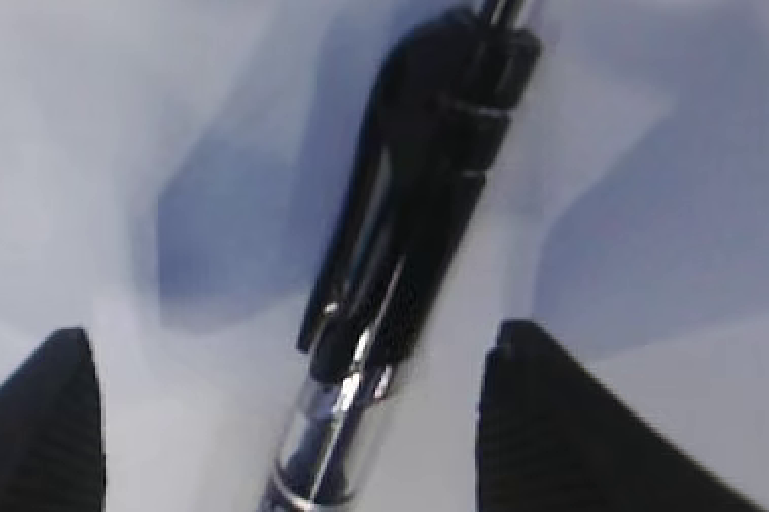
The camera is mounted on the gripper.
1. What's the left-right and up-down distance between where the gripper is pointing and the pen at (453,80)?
2 centimetres to the right and 3 centimetres up.
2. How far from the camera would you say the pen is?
11 centimetres.
